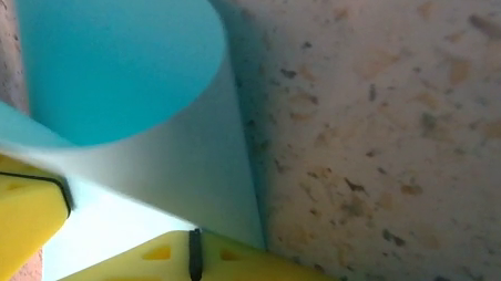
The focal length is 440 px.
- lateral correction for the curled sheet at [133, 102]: Left
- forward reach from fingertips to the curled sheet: 0.6 inches
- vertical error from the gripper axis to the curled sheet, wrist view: 1.1 inches up
